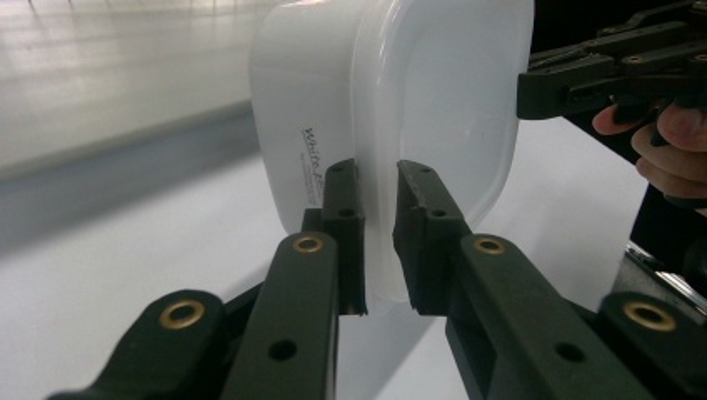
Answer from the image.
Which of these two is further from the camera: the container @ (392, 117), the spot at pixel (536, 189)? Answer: The spot at pixel (536, 189)
